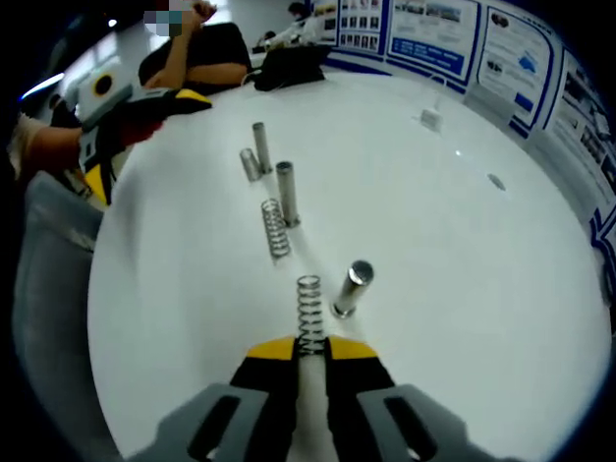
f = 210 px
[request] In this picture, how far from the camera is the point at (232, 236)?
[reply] Along the camera's viewing axis, the point at (232, 236) is 0.167 meters out.
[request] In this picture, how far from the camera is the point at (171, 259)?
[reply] Along the camera's viewing axis, the point at (171, 259) is 0.153 meters out.
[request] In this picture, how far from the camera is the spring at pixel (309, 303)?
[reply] Along the camera's viewing axis, the spring at pixel (309, 303) is 0.132 meters out.
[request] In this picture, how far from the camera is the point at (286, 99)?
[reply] Along the camera's viewing axis, the point at (286, 99) is 0.385 meters out.
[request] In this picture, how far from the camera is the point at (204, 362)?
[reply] Along the camera's viewing axis, the point at (204, 362) is 0.105 meters out.
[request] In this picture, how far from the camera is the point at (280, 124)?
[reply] Along the camera's viewing axis, the point at (280, 124) is 0.297 meters out.
